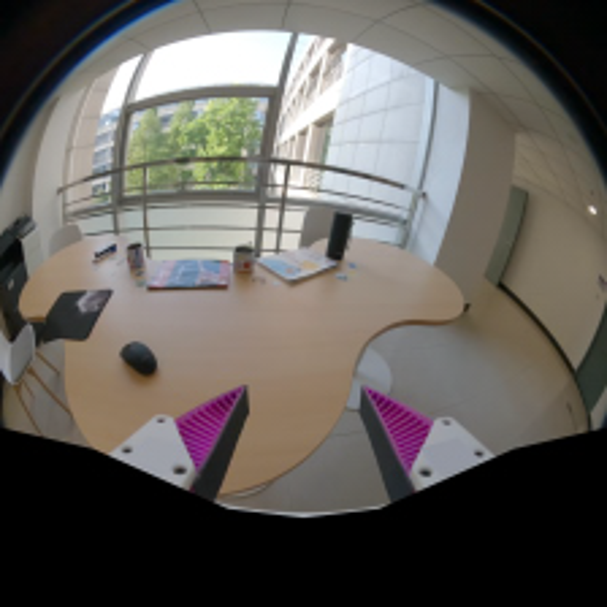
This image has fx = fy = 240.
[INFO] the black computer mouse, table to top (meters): 0.036
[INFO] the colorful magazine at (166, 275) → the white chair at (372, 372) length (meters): 1.276
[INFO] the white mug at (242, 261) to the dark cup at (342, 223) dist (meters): 0.450
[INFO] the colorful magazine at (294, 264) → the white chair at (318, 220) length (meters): 0.921
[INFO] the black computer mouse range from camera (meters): 0.389
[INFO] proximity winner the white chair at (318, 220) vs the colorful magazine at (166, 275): colorful magazine
